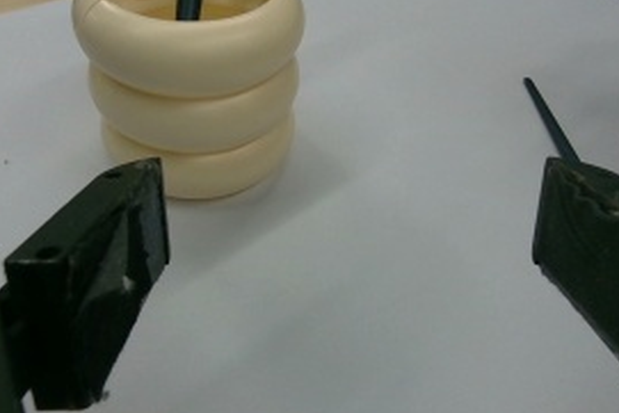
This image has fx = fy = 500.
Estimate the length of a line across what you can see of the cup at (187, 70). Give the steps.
Actual span ≈ 9.5 cm
Edges: (87, 70), (298, 70)
Apparent span = 298 - 87 = 211 px
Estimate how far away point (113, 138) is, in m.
0.238
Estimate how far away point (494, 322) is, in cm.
22.1
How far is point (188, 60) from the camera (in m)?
0.195
